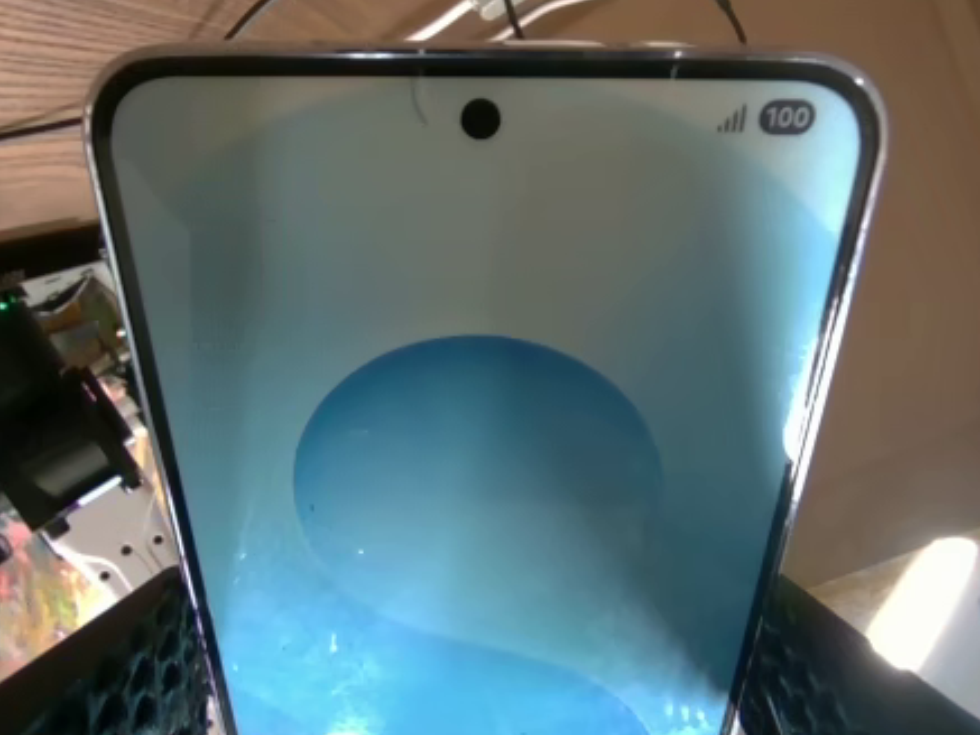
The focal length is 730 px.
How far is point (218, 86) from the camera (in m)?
0.065
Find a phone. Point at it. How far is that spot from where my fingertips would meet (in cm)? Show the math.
Where the fingertips would meet: at (469, 607), depth ≈ 9.5 cm
Phone: at (487, 258), depth ≈ 7.1 cm
Ahead = object depth − fingertip depth = 7.1 − 9.5 = -2.4 cm
Right of the fingertips ≈ 0.2 cm
Down from the fingertips ≈ -4.3 cm
Total distance = √(ahead² + right² + down²) = √((-2.4)² + 0.2² + (-4.3)²) = 4.9 cm
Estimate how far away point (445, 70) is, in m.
0.064
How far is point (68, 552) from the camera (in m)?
0.424
